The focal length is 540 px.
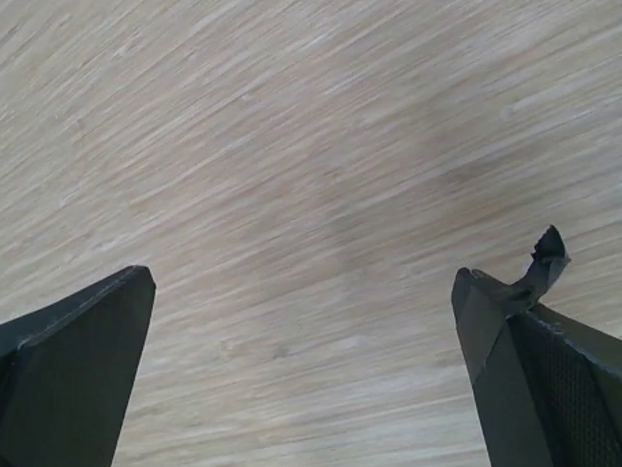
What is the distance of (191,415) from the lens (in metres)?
0.293

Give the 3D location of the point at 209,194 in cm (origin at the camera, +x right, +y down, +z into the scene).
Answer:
(-5.3, -2.0, 28.0)

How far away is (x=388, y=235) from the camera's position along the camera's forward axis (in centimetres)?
23.0

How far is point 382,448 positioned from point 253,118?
0.543 feet

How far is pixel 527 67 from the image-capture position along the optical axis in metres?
0.200

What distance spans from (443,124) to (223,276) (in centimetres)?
13.4

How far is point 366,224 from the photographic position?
0.235 metres

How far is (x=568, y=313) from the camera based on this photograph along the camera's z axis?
197 mm

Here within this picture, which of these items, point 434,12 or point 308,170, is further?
point 308,170

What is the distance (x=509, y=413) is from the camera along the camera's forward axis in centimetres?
11.3

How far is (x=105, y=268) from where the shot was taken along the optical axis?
1.059 feet

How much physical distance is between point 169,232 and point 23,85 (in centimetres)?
16.7

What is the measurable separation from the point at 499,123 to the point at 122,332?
0.513 ft

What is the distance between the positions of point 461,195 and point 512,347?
0.112 meters

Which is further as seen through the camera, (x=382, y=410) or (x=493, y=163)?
(x=382, y=410)

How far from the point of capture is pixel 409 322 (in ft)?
0.746

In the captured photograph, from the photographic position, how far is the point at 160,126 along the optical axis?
29.5 cm

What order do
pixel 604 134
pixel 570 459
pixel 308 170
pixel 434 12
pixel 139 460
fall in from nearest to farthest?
pixel 570 459
pixel 604 134
pixel 434 12
pixel 308 170
pixel 139 460

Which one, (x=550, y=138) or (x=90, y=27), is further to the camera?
(x=90, y=27)

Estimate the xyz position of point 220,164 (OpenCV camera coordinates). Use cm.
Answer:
(-4.7, -3.6, 27.5)

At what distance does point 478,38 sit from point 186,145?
15.7cm

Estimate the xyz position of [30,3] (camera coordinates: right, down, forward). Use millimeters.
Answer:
(-188, -154, 351)

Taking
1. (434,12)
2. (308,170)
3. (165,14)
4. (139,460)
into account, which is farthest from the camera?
(139,460)
